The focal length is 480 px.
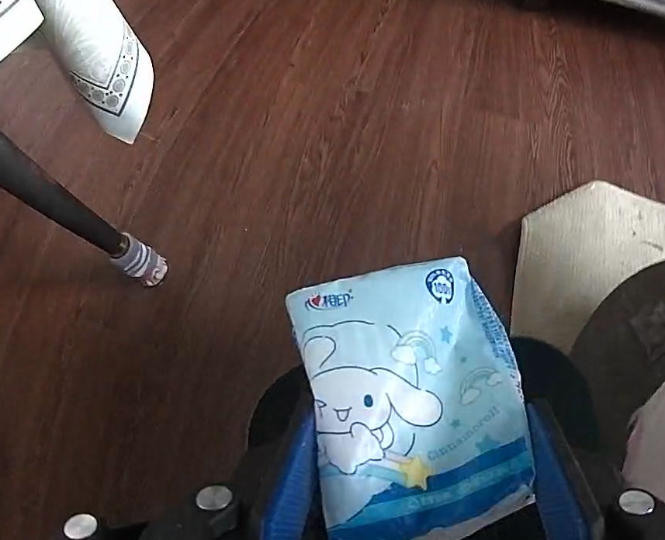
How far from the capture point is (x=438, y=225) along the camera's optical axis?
65.5 centimetres

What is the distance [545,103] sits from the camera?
29.68 inches

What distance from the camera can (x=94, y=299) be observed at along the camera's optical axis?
2.129 feet

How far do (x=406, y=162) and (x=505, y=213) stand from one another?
169 millimetres

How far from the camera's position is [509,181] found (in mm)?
681

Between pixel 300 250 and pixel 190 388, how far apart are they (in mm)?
236

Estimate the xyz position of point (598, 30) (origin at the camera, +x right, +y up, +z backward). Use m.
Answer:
(0.575, 0.559, -0.861)

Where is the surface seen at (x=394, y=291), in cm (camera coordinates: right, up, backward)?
(1.6, -0.6, -12.6)

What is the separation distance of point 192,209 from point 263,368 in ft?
0.893

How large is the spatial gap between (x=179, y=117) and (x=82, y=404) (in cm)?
50.2

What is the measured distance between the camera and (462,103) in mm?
761

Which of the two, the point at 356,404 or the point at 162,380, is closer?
the point at 356,404

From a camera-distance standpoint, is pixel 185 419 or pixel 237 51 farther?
pixel 237 51

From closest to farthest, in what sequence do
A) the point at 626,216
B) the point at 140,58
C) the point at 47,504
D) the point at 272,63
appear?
the point at 140,58 < the point at 47,504 < the point at 626,216 < the point at 272,63

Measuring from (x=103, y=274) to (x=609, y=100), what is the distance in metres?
0.930

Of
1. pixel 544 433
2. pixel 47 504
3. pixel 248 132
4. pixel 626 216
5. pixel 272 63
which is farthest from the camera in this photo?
pixel 272 63

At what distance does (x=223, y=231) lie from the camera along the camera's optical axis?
0.679m

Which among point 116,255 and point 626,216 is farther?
point 626,216

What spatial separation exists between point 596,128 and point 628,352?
1.599 ft

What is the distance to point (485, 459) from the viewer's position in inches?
3.95

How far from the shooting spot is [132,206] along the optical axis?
71.7 centimetres

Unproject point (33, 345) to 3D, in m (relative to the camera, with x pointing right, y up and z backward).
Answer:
(-0.468, -0.108, -0.626)

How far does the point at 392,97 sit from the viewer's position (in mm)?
774
